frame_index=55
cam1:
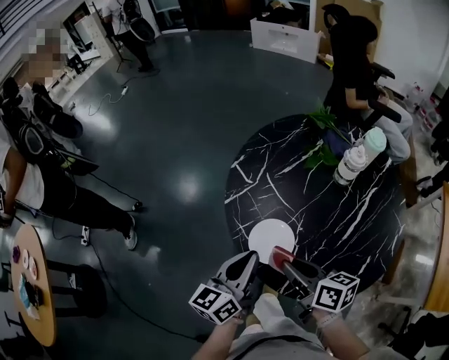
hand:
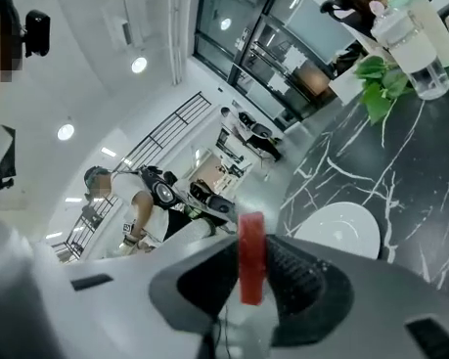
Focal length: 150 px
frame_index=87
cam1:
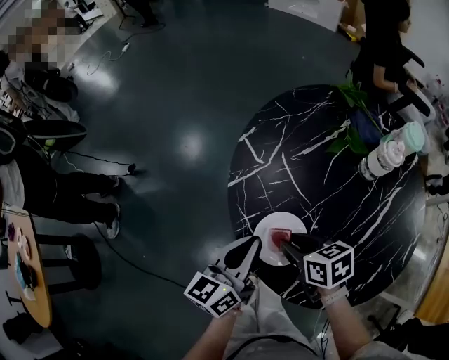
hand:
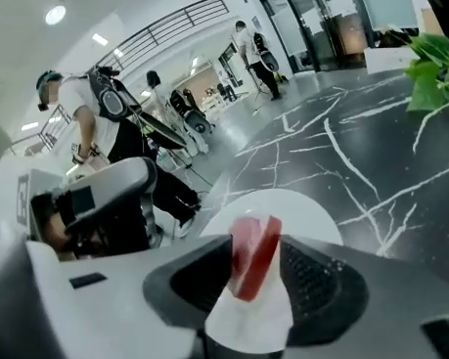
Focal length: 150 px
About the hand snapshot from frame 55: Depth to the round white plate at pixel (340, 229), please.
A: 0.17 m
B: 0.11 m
A: 0.17 m
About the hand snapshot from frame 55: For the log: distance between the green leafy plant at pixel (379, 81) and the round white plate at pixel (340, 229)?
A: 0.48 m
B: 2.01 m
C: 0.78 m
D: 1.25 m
A: 0.48 m
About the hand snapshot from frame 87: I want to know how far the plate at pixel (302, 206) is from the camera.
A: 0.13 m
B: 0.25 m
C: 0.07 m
A: 0.13 m
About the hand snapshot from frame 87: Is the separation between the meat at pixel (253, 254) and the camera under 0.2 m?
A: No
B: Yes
B: Yes
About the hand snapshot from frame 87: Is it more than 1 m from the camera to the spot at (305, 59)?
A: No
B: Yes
B: Yes
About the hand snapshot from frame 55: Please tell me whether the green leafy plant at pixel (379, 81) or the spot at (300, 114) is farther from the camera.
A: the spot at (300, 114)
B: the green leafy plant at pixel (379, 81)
A: the spot at (300, 114)
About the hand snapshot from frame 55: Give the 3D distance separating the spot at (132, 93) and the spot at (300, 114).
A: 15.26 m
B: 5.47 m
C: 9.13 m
B: 5.47 m
